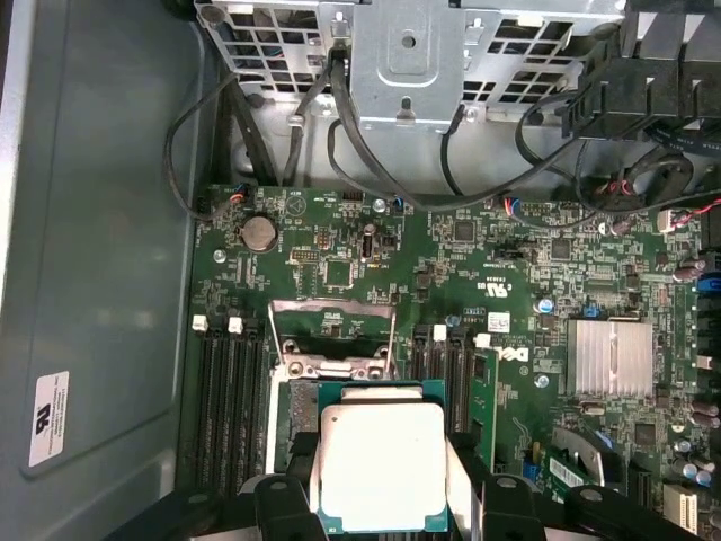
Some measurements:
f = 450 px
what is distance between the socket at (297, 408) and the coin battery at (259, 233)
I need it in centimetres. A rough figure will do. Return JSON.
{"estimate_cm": 10}
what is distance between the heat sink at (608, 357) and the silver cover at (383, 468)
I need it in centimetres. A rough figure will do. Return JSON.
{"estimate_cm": 17}
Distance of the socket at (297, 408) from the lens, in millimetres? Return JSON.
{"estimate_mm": 259}
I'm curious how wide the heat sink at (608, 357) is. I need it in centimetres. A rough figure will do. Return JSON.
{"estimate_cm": 5}
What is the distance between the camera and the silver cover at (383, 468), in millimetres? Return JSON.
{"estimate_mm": 153}
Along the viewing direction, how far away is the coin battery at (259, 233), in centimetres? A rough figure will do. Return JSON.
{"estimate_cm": 26}
